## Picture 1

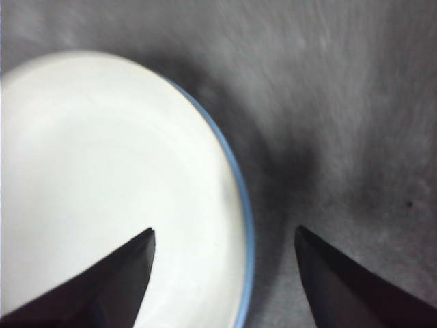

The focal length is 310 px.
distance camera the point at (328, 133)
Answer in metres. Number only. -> 0.153
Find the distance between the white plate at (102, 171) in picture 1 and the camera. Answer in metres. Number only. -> 0.197
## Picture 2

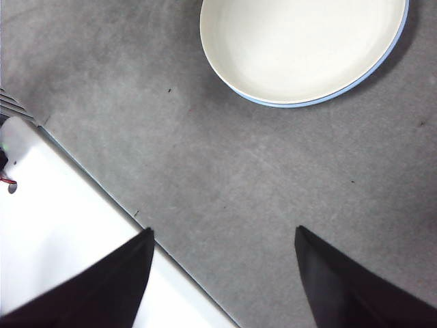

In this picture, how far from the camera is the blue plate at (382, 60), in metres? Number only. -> 0.274
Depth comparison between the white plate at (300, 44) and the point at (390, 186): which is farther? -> white plate at (300, 44)
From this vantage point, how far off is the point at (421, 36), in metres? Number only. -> 0.291
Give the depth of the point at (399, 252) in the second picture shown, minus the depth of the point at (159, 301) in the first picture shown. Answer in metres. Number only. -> 0.096
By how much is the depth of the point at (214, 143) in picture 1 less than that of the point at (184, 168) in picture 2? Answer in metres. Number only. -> 0.216
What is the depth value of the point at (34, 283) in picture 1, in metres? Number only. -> 0.204
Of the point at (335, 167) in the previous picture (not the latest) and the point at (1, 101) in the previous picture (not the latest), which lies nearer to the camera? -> point at (335, 167) in the previous picture (not the latest)
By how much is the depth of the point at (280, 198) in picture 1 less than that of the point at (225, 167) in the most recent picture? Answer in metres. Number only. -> 0.182
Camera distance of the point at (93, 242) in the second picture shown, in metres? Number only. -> 0.380
